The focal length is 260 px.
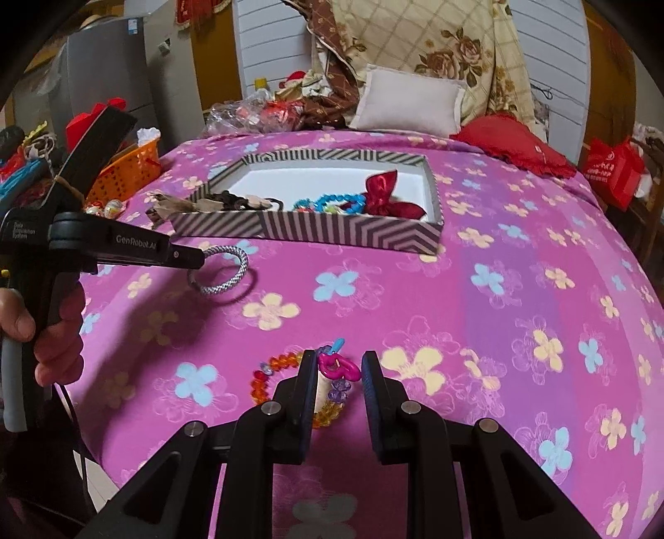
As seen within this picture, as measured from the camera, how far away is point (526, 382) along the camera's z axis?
14.1cm

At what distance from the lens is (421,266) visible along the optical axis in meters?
0.231

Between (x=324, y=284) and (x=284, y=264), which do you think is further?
(x=284, y=264)

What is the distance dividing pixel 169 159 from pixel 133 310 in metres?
0.715

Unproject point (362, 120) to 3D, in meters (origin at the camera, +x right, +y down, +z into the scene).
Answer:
(0.107, -0.654, 0.800)

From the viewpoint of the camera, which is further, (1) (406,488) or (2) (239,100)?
(2) (239,100)

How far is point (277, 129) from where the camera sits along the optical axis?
2.698 ft

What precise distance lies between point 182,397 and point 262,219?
0.186m

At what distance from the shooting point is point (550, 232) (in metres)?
0.274

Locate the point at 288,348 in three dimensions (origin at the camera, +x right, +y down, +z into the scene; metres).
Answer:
(-0.033, 0.038, 0.179)

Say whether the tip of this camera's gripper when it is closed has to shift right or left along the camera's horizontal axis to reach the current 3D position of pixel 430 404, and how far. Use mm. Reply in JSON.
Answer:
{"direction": "right", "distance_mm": 59}

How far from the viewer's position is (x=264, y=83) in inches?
37.13

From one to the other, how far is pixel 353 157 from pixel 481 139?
49.4 cm

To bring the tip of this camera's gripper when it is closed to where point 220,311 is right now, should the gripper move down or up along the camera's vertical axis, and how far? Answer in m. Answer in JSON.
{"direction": "up", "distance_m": 0.022}

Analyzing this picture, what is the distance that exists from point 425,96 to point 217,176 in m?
0.857

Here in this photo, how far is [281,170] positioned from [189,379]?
396 millimetres

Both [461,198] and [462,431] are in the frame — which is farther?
[461,198]

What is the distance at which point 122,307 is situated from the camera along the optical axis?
21.8cm

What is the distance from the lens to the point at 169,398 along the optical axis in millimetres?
150

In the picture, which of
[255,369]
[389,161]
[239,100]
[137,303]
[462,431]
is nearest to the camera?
[462,431]

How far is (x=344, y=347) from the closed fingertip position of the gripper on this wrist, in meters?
0.048

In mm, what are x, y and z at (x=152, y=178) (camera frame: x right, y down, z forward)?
(-536, -342, 559)

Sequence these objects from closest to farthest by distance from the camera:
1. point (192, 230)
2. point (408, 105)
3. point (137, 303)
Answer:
point (137, 303)
point (192, 230)
point (408, 105)

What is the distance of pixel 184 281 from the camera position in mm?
237

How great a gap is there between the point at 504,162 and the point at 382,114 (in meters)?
0.496

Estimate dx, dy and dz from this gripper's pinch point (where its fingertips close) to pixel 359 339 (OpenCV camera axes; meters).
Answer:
(0.017, -0.004, 0.052)

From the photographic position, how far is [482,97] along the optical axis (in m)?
0.659
